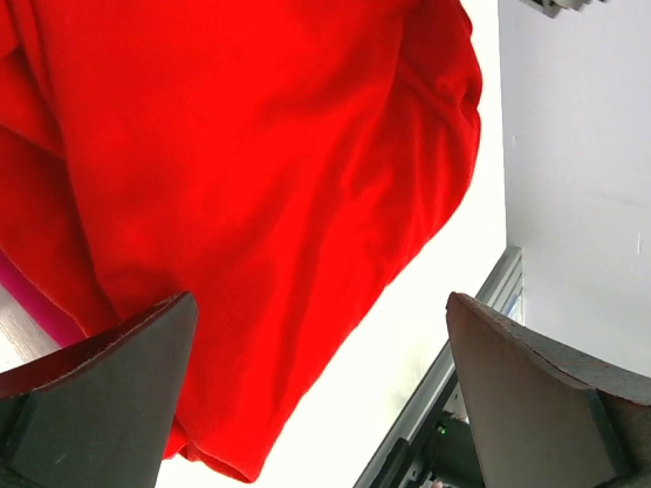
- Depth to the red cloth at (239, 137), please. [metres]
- From where the picture was taken, the red cloth at (239, 137) is about 0.164 m away.
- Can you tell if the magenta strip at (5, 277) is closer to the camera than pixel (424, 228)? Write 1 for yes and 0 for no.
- 1
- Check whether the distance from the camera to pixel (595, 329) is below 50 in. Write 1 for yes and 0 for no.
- 1
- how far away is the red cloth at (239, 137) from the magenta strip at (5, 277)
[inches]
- The segment joining the magenta strip at (5, 277) and the red cloth at (239, 137) has a length of 3.5 in.
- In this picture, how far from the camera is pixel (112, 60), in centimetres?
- Pixel (112, 60) is at a depth of 12.6 cm.
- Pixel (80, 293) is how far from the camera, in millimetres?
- From the lens, pixel (80, 293) is about 133 mm away.
